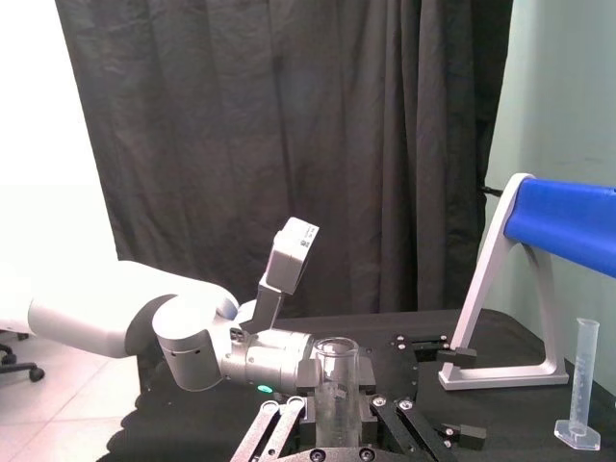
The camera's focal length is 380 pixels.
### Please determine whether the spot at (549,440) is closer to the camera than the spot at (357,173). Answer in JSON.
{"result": true}

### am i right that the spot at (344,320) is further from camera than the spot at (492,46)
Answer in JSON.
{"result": false}

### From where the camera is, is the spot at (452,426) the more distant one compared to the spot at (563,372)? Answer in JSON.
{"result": false}

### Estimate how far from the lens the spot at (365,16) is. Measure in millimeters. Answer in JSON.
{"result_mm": 1036}

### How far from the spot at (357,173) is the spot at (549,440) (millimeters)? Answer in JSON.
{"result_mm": 821}

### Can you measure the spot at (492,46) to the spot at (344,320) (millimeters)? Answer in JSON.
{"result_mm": 790}

